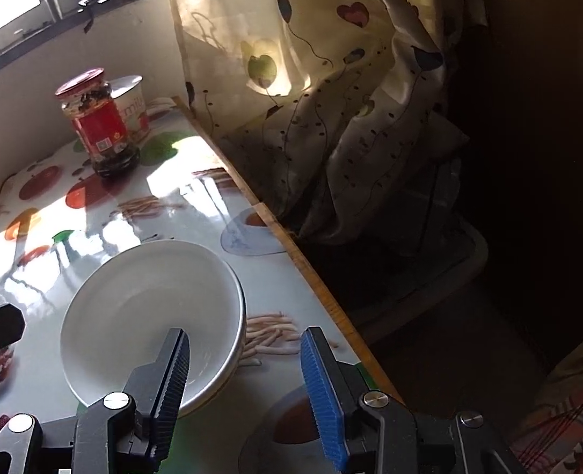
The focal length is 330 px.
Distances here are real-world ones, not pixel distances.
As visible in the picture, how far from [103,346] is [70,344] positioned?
2.1cm

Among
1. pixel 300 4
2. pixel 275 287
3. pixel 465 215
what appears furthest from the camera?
pixel 465 215

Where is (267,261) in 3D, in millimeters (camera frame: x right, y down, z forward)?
(-18, 18, 247)

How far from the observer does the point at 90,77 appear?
0.926 feet

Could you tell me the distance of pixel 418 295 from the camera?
22.89 inches

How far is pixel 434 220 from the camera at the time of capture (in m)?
0.556

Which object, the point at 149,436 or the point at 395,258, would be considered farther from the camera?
the point at 395,258

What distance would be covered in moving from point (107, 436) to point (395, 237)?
0.557 metres

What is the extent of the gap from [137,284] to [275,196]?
0.349 metres

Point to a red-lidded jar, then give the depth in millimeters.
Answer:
(98, 127), 316 millimeters

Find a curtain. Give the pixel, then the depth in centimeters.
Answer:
(323, 73), 42.7 centimeters

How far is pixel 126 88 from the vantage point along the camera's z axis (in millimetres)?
375

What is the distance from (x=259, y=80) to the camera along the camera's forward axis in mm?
420

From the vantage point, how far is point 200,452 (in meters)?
0.155

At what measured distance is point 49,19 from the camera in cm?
38.1

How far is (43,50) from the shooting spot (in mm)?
388

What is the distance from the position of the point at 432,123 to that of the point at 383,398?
2.252 ft

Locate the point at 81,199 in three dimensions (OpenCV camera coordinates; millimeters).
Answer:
(-258, -50, 348)

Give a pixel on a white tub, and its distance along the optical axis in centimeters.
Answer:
(132, 111), 39.4 centimeters

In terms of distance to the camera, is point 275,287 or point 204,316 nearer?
point 204,316
